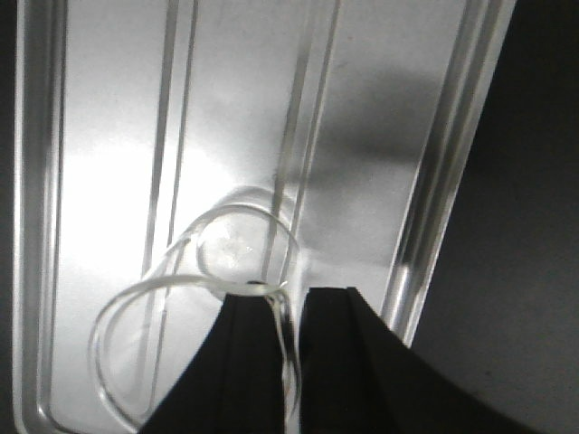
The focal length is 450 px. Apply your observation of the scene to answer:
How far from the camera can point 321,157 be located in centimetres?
14.7

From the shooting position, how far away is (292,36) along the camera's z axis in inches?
5.53

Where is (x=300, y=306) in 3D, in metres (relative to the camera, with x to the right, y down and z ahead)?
(0.004, 0.040, 0.171)

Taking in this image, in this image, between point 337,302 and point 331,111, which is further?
point 331,111

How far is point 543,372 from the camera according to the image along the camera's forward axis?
0.153m

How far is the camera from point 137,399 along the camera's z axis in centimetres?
18.5

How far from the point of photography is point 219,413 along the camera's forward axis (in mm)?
66

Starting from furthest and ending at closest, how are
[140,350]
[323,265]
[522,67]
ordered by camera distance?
[140,350]
[323,265]
[522,67]

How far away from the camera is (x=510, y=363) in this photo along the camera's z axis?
0.506 ft

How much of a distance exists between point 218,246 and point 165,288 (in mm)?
29

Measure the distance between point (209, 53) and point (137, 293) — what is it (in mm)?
93

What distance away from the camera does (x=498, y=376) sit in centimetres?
15.6

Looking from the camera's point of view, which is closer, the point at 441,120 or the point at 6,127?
the point at 441,120

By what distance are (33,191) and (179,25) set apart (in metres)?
0.080

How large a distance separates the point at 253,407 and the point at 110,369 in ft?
0.450

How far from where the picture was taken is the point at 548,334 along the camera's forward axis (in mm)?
150

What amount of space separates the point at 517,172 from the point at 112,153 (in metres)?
0.136

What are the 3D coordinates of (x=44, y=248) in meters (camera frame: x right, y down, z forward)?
(-0.091, 0.017, 0.167)

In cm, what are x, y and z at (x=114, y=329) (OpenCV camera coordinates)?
(-6.9, 5.0, 17.7)

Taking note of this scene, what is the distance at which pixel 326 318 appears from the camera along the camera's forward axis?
0.096 meters

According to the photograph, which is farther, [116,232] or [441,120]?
[116,232]

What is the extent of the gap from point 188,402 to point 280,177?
3.61 inches

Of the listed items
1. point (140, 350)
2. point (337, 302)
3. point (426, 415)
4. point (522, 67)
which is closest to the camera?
point (426, 415)
